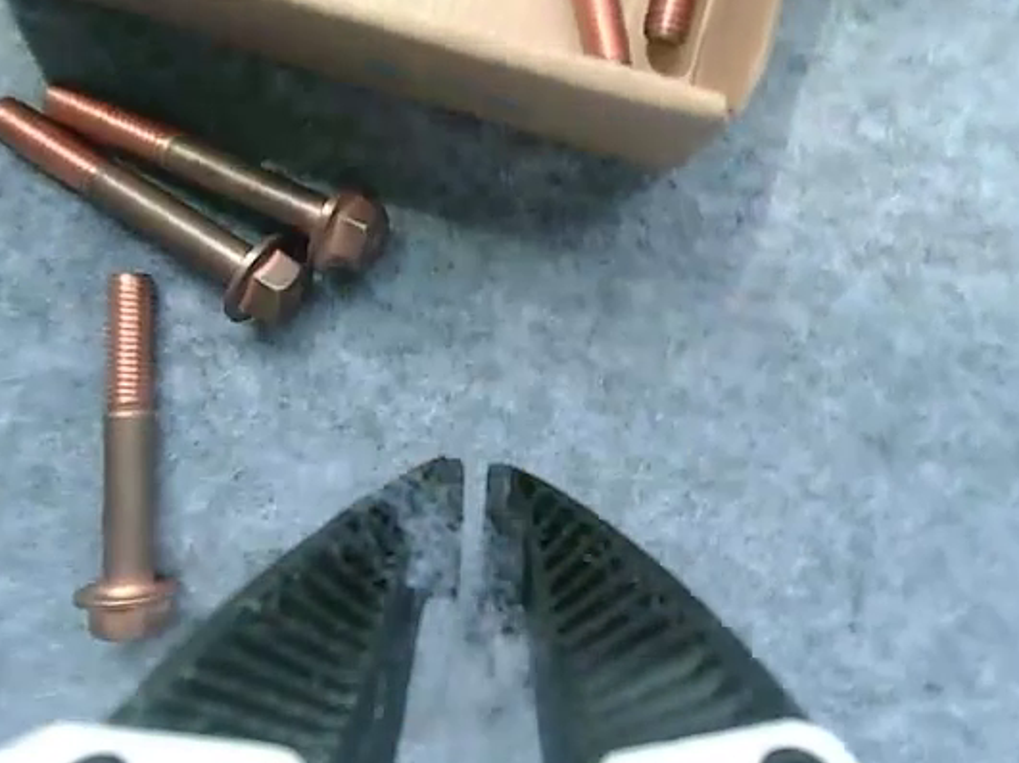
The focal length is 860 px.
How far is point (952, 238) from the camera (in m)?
0.187
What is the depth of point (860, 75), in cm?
18.7
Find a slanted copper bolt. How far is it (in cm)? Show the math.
Location: (265, 282)
Opposite edges: (56, 125), (297, 310)
Span in pixels = sqrt((297 - 56)**2 + (310 - 125)**2) = 304 px
Physical span ~ 6.4 cm
Depth = focal length * physical span / span in pixels = 860 * 6.4 / 304 = 18.1 cm
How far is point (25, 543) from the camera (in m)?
0.187
